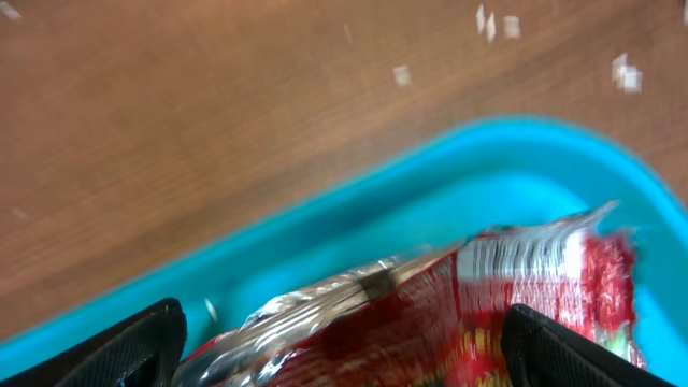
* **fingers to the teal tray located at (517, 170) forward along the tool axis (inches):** 1.8
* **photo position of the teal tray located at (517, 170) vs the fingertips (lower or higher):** higher
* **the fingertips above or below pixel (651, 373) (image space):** above
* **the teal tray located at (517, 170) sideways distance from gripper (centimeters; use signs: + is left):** -6.3
